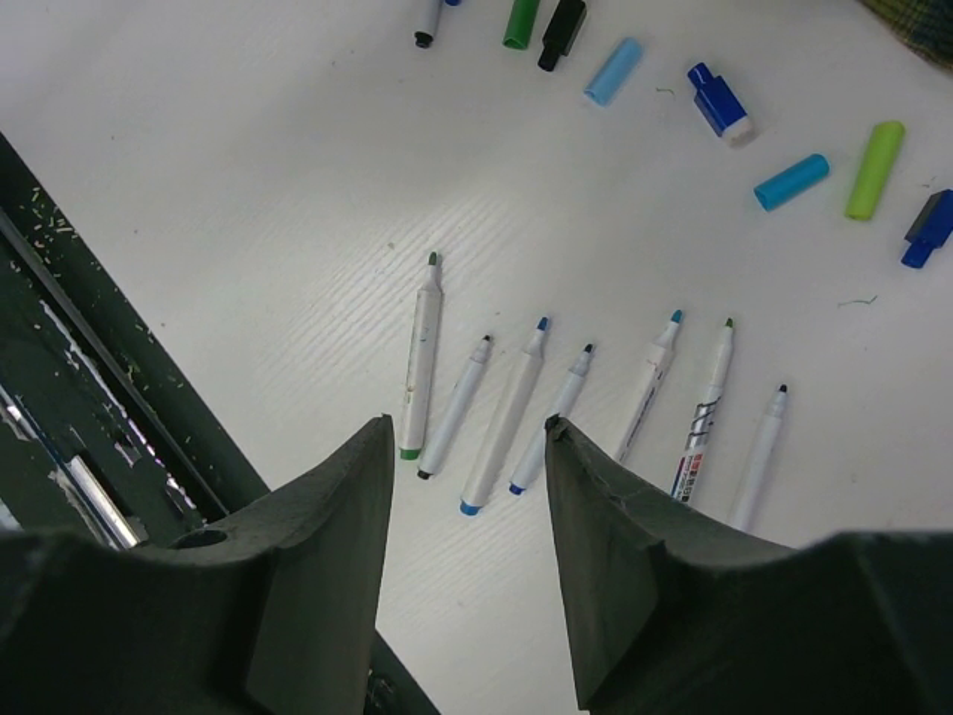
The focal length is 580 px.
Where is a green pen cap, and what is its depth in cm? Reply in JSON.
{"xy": [885, 142], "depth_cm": 25.4}
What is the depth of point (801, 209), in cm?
27.2
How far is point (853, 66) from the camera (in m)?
0.264
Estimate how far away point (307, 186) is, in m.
0.326
